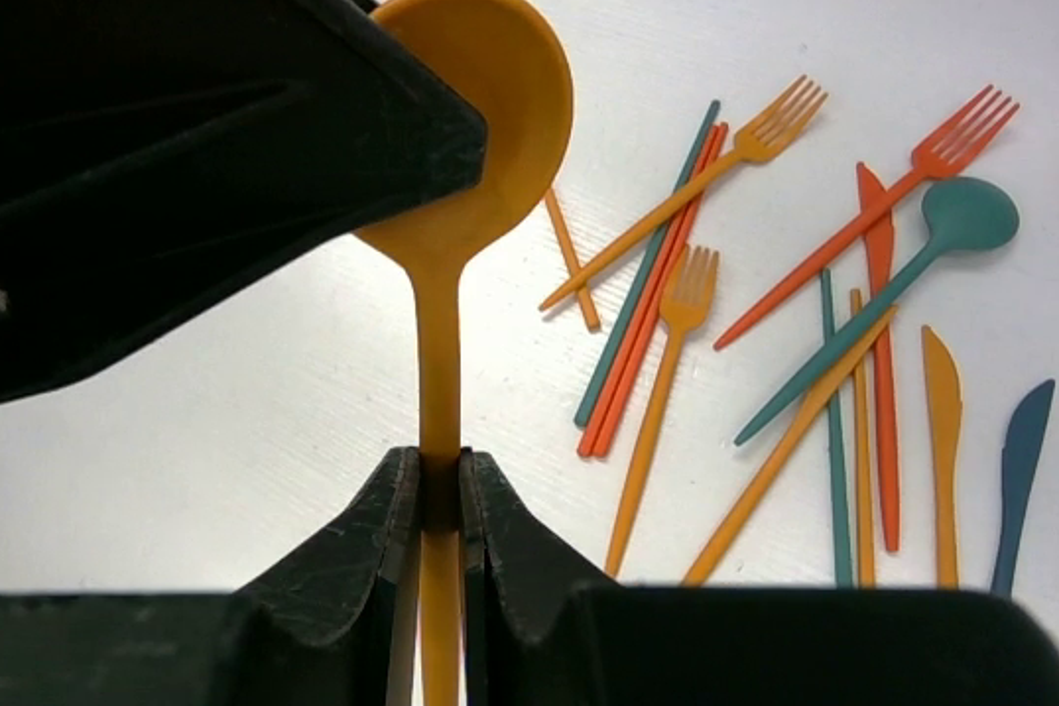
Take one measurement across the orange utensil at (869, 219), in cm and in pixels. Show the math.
Physical size ≈ 17.9 cm
Edge pixels: (723, 347), (1009, 97)
Apparent size = √((1009 - 723)² + (347 - 97)²) = 380 px
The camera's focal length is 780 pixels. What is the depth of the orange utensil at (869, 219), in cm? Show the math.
Depth = focal length × physical size / apparent size = 780 × 17.9 / 380 = 36.7 cm
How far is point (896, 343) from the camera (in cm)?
35.8
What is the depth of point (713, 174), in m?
0.389
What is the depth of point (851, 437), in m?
0.353
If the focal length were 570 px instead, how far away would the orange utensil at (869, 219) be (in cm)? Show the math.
Depth = focal length × physical size / apparent size = 570 × 17.9 / 380 = 26.9 cm
